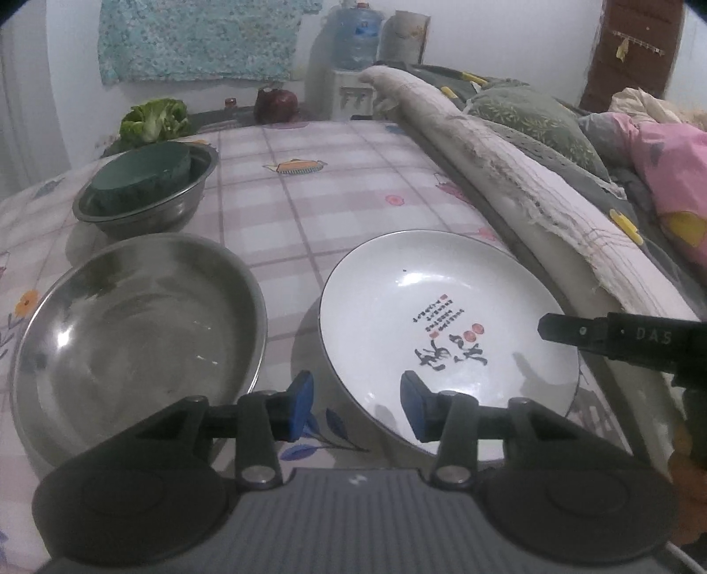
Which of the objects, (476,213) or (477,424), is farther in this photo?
(476,213)

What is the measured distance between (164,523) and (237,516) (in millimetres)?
14

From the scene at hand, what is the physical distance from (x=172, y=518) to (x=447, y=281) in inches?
9.15

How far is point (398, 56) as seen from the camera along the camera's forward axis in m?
1.60

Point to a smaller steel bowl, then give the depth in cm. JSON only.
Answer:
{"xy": [177, 208], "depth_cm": 26.9}

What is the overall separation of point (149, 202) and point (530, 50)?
9.006 feet

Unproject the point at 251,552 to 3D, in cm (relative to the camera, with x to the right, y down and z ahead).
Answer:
(-1.6, 4.0, 3.8)

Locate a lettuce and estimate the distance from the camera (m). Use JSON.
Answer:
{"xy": [155, 117], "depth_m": 0.522}

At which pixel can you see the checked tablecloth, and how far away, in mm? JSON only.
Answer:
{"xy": [309, 208], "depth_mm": 328}

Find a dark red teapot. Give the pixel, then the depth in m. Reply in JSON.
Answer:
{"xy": [276, 104], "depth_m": 0.579}

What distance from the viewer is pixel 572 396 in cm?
16.6

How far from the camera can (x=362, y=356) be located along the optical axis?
19.0 centimetres

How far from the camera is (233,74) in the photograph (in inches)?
61.26

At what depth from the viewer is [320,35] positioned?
5.011 ft

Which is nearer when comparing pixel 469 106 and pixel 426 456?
pixel 426 456

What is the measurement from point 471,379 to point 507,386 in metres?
0.03

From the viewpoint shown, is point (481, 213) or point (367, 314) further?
point (481, 213)

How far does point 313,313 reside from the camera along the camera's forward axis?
23.7 centimetres

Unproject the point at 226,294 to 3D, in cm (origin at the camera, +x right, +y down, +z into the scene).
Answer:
(-9.0, -0.2, 21.8)

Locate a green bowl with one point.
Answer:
(142, 177)

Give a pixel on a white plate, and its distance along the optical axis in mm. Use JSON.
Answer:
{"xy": [442, 300], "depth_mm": 233}

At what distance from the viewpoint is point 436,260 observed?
246mm

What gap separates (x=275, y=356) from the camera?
210mm
